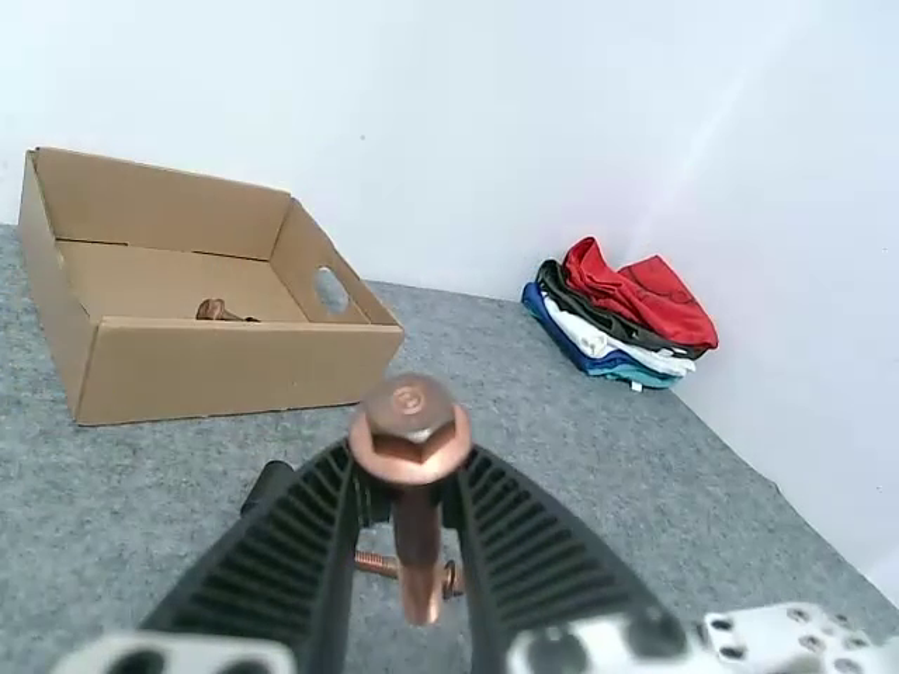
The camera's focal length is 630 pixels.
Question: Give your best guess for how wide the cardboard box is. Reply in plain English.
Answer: 203 mm, roughly.

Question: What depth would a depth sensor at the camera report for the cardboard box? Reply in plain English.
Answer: The depth is 350 mm.

